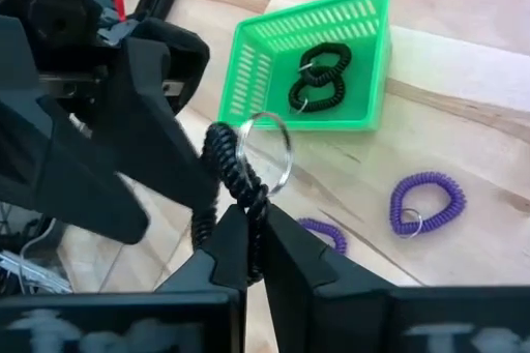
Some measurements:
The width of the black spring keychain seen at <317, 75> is 4 centimetres.
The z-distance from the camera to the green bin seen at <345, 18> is 29 centimetres.
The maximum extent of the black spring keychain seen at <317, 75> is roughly 7 centimetres.
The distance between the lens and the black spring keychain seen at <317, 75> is 32 centimetres.
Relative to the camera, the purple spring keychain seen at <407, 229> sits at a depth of 26 centimetres.
